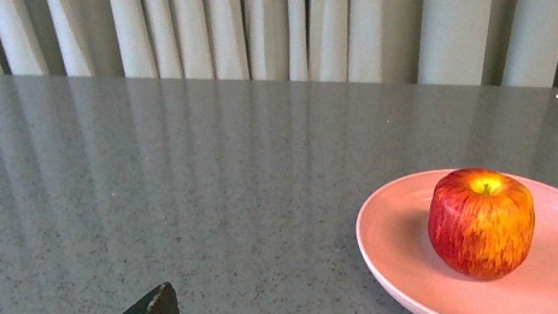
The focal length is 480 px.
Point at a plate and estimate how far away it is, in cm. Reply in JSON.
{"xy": [546, 296], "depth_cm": 31.9}
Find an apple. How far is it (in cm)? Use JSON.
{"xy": [482, 224], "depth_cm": 29.6}
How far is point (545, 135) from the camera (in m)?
0.571
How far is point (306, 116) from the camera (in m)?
0.610
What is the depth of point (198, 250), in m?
0.363
